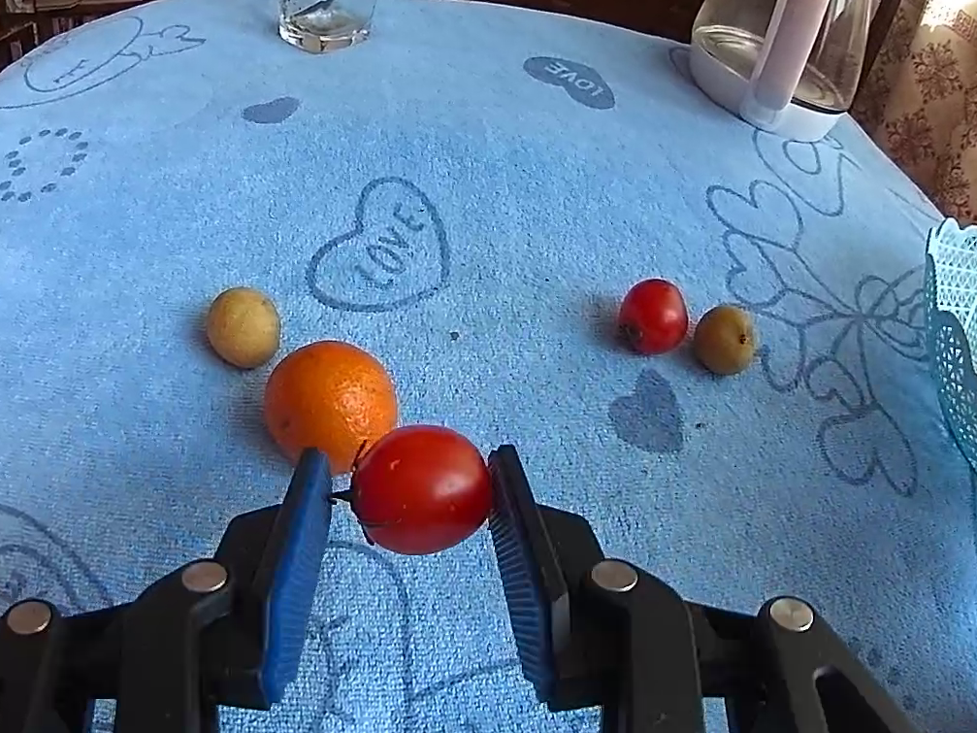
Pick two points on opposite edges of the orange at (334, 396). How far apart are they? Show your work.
Real size: about 3.8 cm
Edge pixels: (281, 450), (373, 357)
Apparent size = sqrt((373 - 281)^2 + (450 - 357)^2) = 131 px
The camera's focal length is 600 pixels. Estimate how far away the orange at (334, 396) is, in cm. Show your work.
Distance from the camera = focal length * real size / apparent size = 600 * 3.8 / 131 = 17.4 cm
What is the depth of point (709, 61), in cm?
41.1
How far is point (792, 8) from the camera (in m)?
0.296
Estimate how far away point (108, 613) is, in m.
0.070
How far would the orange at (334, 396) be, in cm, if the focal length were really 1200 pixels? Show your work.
Distance from the camera = focal length * real size / apparent size = 1200 * 3.8 / 131 = 34.8 cm
